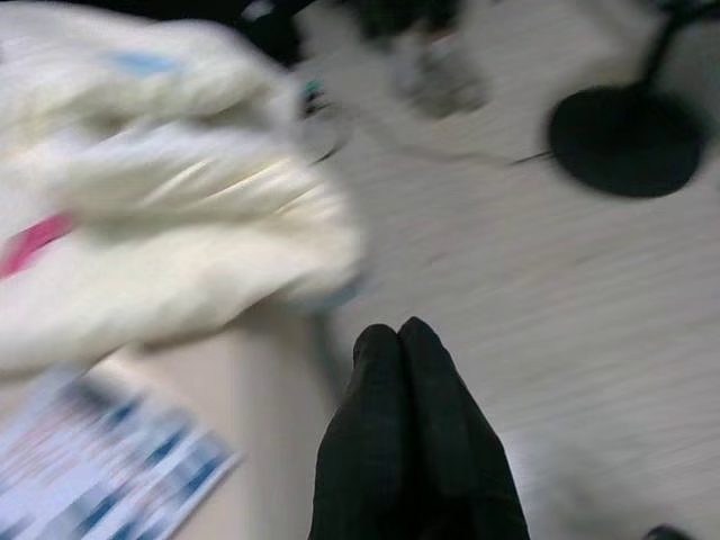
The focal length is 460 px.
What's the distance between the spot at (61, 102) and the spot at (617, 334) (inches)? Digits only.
34.0

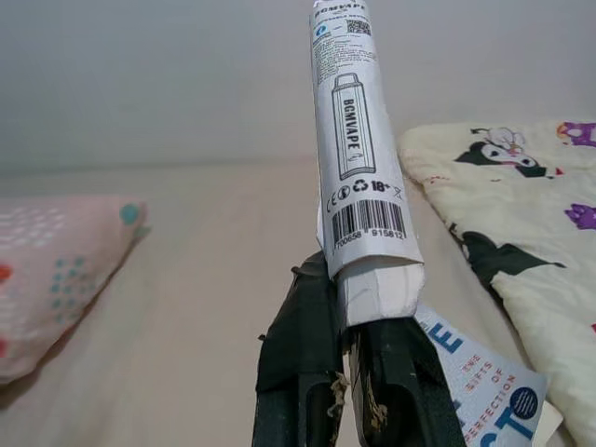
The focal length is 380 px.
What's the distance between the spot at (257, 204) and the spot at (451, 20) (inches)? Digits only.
24.5

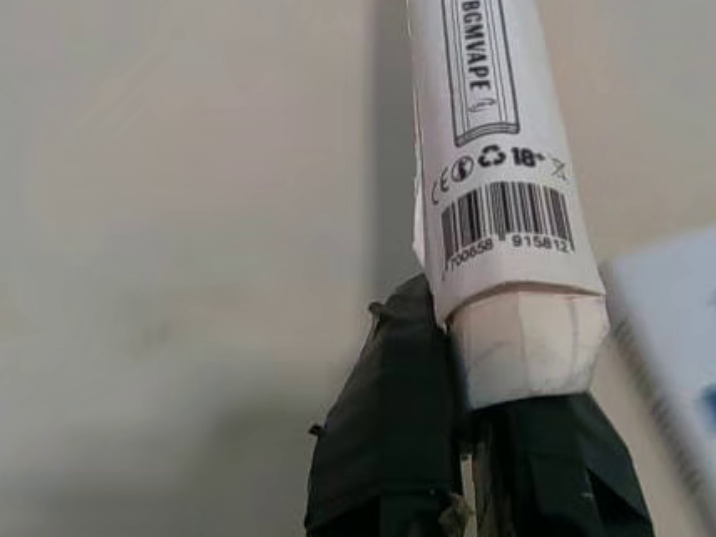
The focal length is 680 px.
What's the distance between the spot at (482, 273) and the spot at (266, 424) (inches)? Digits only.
2.3

